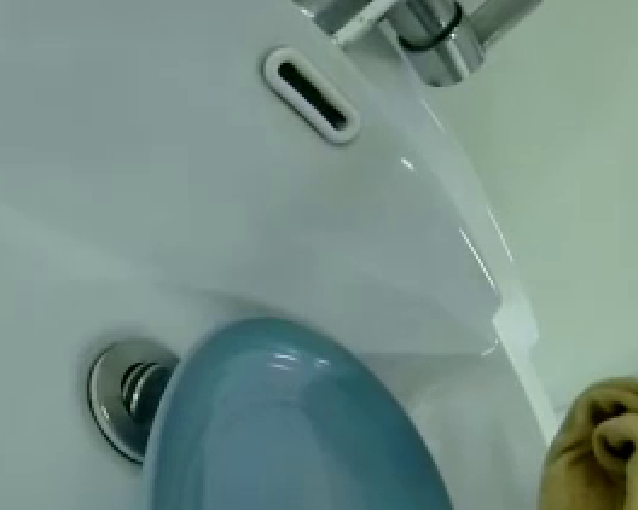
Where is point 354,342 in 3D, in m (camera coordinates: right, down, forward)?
(0.026, 0.058, 0.261)

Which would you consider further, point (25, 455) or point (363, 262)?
point (363, 262)

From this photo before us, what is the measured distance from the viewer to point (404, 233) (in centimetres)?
23.5

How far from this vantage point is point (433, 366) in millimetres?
314

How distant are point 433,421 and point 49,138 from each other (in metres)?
0.351

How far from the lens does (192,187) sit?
0.543 feet

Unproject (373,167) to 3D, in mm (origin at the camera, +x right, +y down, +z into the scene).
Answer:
(28, -44, 206)

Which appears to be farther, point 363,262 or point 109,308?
point 363,262

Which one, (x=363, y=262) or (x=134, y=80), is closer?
(x=134, y=80)

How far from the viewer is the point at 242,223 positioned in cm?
18.5

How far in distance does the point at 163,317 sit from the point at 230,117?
0.315 feet

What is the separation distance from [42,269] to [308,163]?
130 millimetres

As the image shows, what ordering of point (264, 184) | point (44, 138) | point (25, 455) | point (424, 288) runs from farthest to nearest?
point (424, 288) > point (264, 184) > point (44, 138) > point (25, 455)

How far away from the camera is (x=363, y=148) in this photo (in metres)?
0.198

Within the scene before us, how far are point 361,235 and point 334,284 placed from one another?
32 mm

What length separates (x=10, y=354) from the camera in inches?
3.62

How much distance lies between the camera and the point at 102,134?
137mm

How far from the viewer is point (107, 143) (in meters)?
0.139

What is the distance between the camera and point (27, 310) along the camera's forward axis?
10.8cm

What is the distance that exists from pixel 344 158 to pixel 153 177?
9.1cm

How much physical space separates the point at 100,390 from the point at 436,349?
259 millimetres

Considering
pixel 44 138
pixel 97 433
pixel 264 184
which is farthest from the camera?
pixel 264 184

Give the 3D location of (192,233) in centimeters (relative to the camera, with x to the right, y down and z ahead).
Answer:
(-5.8, -1.2, 17.4)
